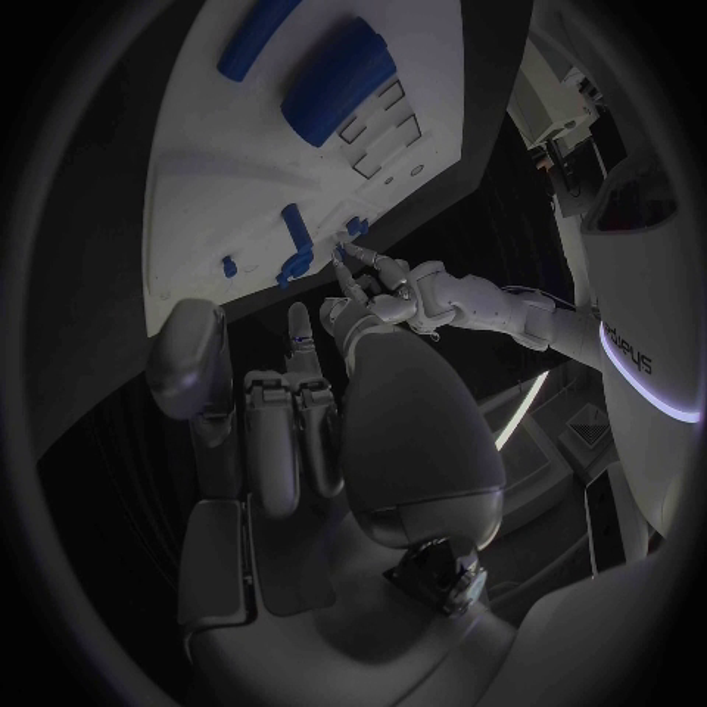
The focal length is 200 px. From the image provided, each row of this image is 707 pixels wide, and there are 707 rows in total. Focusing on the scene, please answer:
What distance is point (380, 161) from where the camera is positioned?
160mm

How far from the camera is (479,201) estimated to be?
105.5cm

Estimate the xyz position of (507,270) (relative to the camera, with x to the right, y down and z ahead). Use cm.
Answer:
(109.3, -45.7, 106.2)

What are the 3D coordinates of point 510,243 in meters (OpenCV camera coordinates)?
(1.099, -0.596, 1.004)

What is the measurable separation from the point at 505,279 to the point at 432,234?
57.9cm

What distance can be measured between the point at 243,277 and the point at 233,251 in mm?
97

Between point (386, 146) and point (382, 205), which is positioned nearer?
point (386, 146)

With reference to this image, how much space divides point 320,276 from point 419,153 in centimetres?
38.7

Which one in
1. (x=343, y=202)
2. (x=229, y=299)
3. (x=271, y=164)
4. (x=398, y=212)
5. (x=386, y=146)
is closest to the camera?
(x=271, y=164)

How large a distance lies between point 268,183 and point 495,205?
1.555 meters

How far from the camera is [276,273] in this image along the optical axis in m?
0.321

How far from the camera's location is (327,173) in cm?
16.7

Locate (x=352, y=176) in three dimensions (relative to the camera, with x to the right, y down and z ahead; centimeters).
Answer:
(0.4, -16.1, 19.0)

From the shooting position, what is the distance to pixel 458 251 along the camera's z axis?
1.190 m

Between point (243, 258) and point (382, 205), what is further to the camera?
point (382, 205)

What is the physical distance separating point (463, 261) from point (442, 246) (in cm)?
17.7

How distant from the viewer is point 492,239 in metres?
1.071

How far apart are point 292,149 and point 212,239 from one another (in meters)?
0.086

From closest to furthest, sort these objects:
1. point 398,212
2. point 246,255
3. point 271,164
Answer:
1. point 271,164
2. point 246,255
3. point 398,212

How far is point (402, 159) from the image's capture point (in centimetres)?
19.3

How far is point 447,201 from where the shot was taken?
508 millimetres

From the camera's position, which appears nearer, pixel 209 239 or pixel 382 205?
pixel 209 239

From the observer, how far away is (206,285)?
20.0 cm
